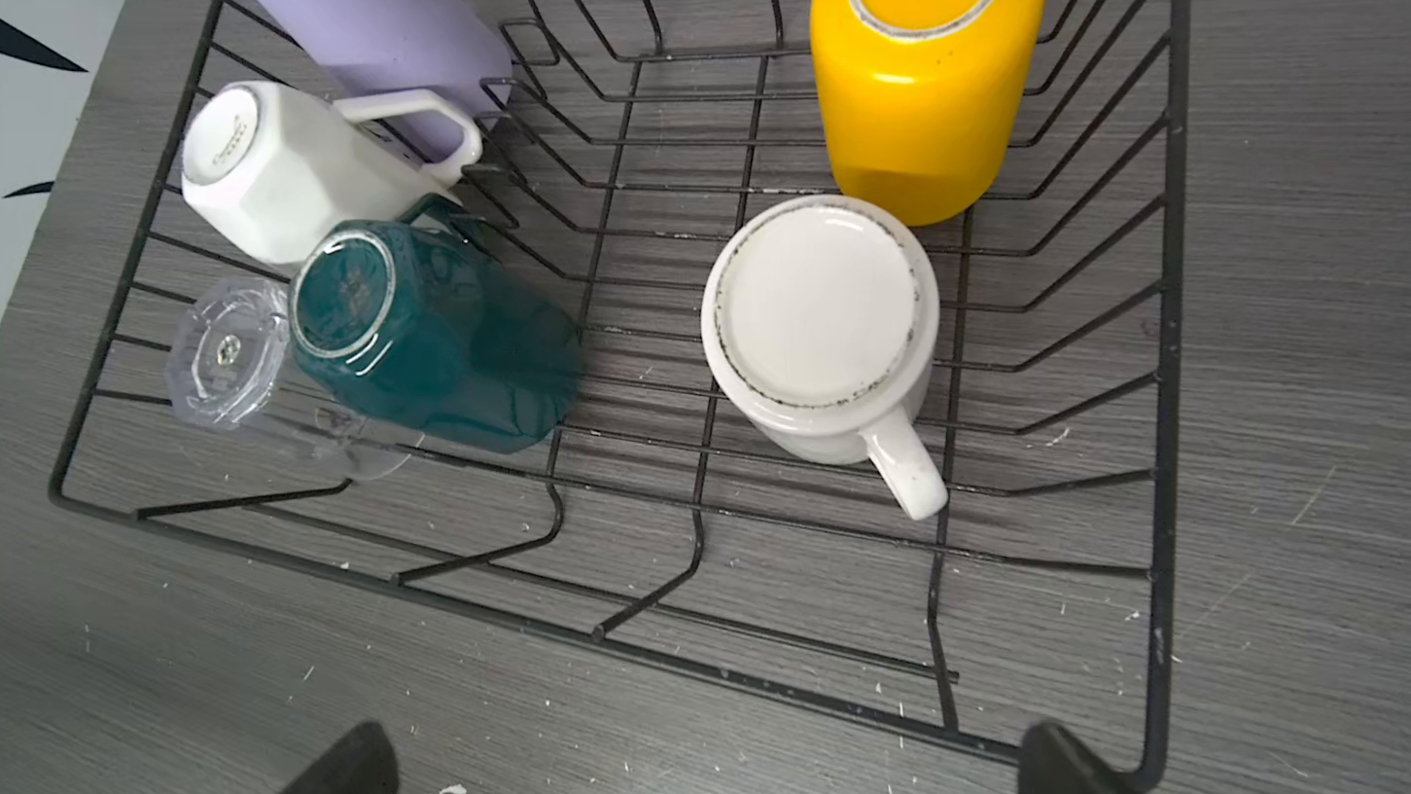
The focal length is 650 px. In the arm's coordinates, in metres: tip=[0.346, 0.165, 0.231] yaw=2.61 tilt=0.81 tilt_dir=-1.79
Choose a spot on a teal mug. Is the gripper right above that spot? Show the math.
Teal mug: at (431, 340)
Going straight down, the gripper lands at: (871, 646)
Offset right in the picture ≈ -0.136 m
Offset up in the picture ≈ 0.103 m
Picture right, in the arm's axes = (cos(yaw), sin(yaw)) = (cos(2.61), sin(2.61)) = (-0.862, 0.507)
Picture up, in the arm's axes = (-sin(yaw), cos(yaw)) = (-0.507, -0.862)
Move = offset right × picture right + offset up × picture up = -0.136 × (-0.862, 0.507) + 0.103 × (-0.507, -0.862) = (0.065, -0.158) m
New position = tip + move = (0.346, 0.165) + (0.065, -0.158) = (0.411, 0.007) m
Distance to move = √(0.065² + (-0.158)²) = 0.171 m
Lined up (within 0.02 m)? 0.171 ≥ 0.02, so no
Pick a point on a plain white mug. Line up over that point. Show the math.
Plain white mug: at (820, 311)
Going straight down, the gripper lands at: (871, 646)
Offset right in the picture ≈ 0.001 m
Offset up in the picture ≈ 0.106 m
Picture right, in the arm's axes = (cos(yaw), sin(yaw)) = (cos(2.61), sin(2.61)) = (-0.862, 0.507)
Picture up, in the arm's axes = (-sin(yaw), cos(yaw)) = (-0.507, -0.862)
Move = offset right × picture right + offset up × picture up = 0.001 × (-0.862, 0.507) + 0.106 × (-0.507, -0.862) = (-0.055, -0.091) m
New position = tip + move = (0.346, 0.165) + (-0.055, -0.091) = (0.291, 0.074) m
Distance to move = √((-0.055)² + (-0.091)²) = 0.106 m
Already lined up (within 0.02 m)? 0.106 ≥ 0.02, so no
